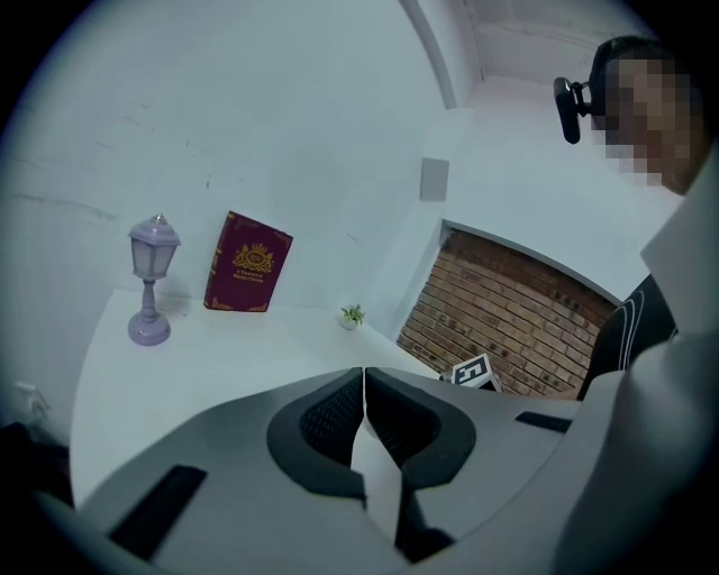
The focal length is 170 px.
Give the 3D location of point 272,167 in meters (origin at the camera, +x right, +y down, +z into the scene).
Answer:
(-0.204, -0.273, 0.322)

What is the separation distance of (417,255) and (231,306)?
807 mm

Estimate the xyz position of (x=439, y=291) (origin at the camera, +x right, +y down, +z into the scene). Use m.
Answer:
(0.468, 0.038, 0.945)

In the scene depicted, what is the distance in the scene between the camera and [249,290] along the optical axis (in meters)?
0.373

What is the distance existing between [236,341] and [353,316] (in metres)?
0.364

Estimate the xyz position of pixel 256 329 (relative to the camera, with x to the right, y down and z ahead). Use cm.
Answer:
(-24.0, 10.3, 35.0)

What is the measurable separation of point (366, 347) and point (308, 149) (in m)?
0.599

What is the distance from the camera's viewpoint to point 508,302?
0.732 m

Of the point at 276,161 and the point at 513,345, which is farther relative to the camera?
the point at 513,345

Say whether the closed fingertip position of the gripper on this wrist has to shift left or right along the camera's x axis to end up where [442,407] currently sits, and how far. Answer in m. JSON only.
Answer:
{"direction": "right", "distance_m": 0.024}

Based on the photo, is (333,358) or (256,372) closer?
(256,372)

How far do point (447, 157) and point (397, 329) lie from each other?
969mm

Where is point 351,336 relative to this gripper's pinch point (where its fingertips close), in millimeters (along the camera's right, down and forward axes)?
(-39, 120, 445)

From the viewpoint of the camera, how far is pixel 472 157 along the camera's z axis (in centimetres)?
75.7

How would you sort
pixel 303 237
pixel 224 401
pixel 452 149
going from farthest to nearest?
pixel 452 149 > pixel 303 237 > pixel 224 401

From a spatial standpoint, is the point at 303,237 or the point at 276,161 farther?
the point at 303,237

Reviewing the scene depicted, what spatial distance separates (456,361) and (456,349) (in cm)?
6.5

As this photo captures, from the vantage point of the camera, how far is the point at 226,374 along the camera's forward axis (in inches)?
8.16

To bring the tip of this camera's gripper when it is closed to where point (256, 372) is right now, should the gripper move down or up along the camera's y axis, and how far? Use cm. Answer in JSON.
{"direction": "down", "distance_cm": 9.8}

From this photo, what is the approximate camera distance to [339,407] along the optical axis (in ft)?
0.236

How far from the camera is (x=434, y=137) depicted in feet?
2.277

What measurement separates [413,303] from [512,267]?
606 millimetres

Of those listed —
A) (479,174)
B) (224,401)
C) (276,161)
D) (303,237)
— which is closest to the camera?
(224,401)

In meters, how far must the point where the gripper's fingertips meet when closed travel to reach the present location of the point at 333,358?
0.324

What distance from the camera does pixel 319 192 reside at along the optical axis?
17.57 inches

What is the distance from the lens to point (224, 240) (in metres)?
0.289

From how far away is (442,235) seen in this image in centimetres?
92.7
